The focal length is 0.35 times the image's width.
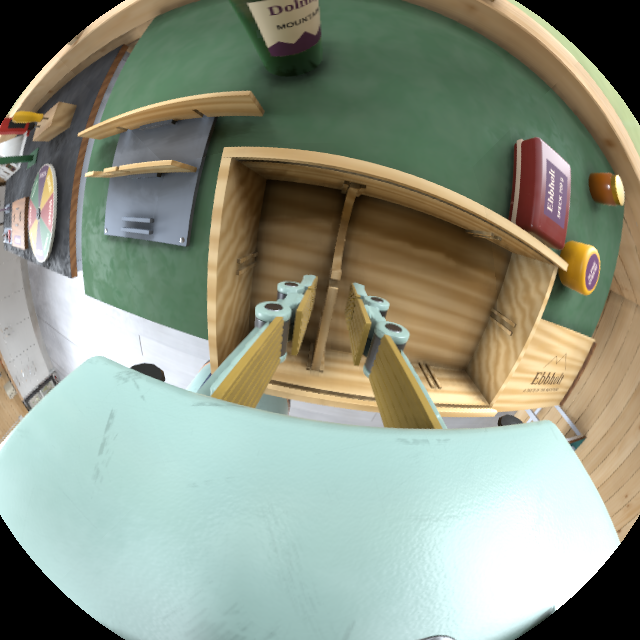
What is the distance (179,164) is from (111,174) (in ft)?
0.505

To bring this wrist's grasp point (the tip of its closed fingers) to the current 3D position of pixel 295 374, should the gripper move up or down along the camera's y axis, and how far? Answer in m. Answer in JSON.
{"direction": "down", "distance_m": 0.074}

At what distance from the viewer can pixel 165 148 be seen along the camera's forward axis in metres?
0.192

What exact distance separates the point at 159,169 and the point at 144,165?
2.6 cm

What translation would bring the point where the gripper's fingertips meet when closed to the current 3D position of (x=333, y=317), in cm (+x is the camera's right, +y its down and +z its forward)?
(0.7, 1.2, 8.3)

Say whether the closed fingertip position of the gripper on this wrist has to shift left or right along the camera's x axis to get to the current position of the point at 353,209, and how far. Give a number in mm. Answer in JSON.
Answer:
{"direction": "right", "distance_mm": 27}

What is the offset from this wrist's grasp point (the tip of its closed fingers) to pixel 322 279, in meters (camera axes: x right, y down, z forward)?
(-0.007, -0.033, 0.064)

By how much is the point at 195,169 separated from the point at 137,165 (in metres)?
0.076

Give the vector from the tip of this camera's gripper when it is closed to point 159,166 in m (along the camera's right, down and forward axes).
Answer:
(-0.186, -0.154, -0.037)

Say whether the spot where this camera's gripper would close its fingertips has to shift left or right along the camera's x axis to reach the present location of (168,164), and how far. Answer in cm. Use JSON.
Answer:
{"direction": "left", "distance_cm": 16.8}

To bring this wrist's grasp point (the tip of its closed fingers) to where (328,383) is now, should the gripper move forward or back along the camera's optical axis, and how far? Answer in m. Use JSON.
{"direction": "forward", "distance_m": 0.036}

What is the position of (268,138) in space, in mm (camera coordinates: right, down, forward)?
(-61, -214, 201)

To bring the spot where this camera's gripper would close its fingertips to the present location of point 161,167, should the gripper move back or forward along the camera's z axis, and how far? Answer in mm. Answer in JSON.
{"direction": "back", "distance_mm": 30}

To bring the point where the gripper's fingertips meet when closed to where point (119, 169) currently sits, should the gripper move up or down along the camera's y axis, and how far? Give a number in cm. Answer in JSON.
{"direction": "up", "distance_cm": 17.1}

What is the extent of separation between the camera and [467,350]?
0.293 metres

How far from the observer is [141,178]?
20.7 cm

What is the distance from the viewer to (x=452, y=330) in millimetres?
281

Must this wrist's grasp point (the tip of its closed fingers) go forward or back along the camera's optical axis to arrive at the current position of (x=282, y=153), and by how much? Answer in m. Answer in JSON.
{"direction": "back", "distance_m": 0.072}

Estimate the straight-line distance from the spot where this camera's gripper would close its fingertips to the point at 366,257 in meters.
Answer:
0.088

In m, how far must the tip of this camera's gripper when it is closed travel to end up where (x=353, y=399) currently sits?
0.100
